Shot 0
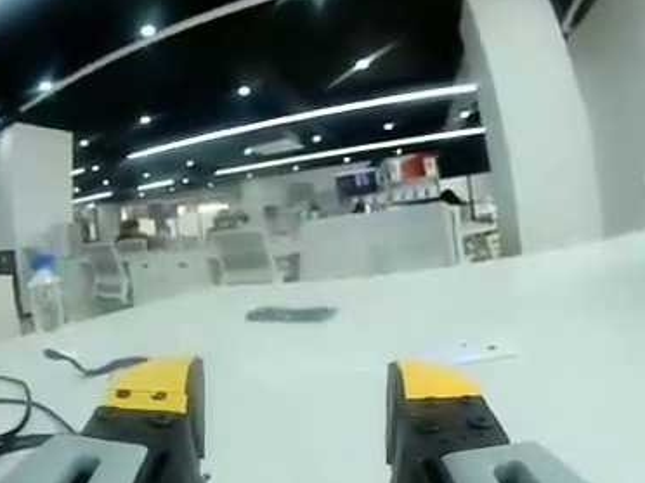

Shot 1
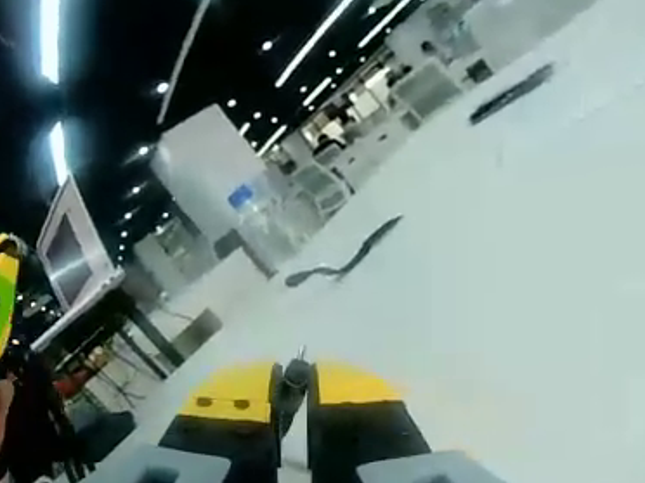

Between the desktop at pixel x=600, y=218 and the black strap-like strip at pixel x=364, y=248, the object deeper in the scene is the black strap-like strip.
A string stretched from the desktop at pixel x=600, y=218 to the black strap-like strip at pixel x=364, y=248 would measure ten inches.
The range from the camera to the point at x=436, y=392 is six inches.
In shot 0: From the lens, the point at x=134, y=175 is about one hundred ninety inches away.
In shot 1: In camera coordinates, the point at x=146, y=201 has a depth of one hundred ninety-three inches.
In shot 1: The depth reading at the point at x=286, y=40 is one hundred eighty-two inches.
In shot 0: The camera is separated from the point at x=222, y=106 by one hundred eighty-one inches.
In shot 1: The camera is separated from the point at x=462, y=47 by one hundred eighty-four inches.
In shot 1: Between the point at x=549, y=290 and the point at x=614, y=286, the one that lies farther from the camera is the point at x=549, y=290.
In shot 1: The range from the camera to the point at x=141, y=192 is one hundred ninety-two inches.
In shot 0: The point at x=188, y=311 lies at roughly twenty-nine inches from the camera.
